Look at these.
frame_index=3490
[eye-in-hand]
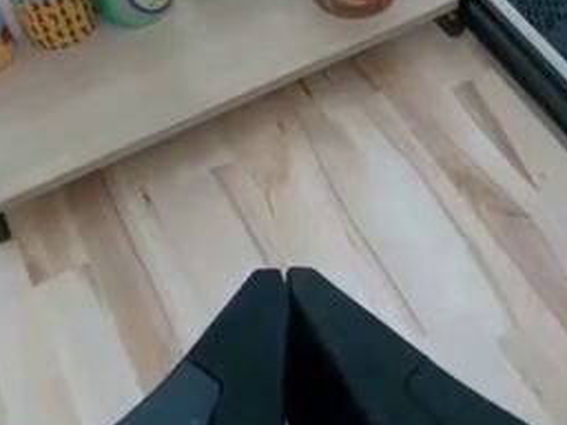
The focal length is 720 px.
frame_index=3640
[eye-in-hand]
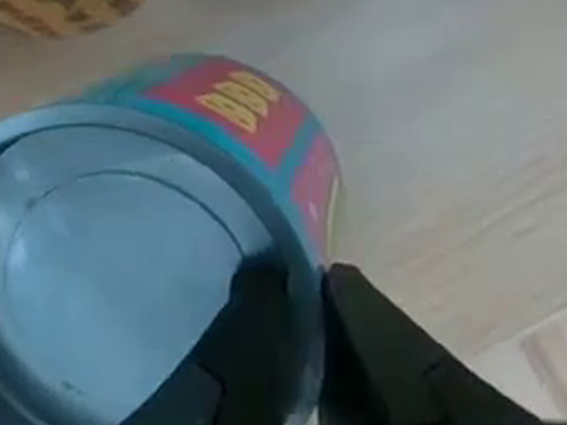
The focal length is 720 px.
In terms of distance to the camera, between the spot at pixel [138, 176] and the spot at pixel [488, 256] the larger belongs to the spot at pixel [488, 256].
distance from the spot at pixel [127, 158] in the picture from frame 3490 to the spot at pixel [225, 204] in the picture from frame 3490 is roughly 89mm
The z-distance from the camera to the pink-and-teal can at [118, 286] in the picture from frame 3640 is 111mm.
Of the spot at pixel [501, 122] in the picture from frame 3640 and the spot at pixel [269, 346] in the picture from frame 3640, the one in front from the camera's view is the spot at pixel [269, 346] in the picture from frame 3640.
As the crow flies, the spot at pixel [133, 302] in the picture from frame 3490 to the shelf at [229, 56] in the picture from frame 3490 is 198mm.
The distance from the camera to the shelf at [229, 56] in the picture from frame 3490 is 547mm.
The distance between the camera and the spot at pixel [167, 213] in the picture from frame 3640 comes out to 107mm.
